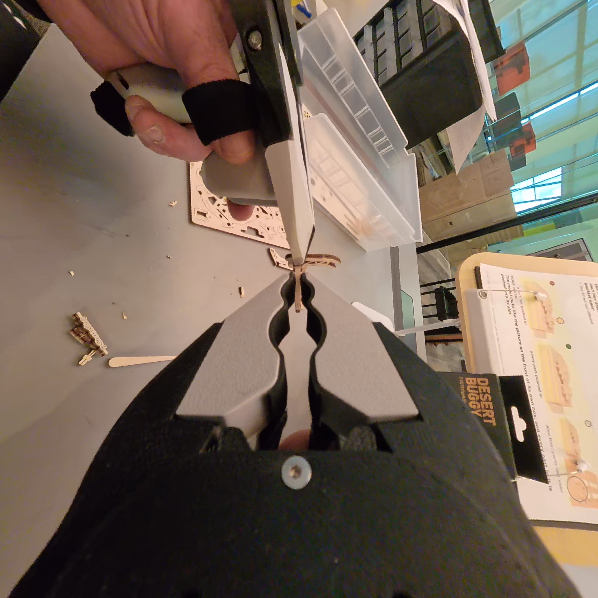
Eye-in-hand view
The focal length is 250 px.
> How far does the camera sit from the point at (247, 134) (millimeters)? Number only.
126
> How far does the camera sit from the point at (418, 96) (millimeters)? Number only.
490
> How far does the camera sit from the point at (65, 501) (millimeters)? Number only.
148
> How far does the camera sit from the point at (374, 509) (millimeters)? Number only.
45
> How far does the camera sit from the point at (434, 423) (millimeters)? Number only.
62
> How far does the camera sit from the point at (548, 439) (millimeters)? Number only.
274
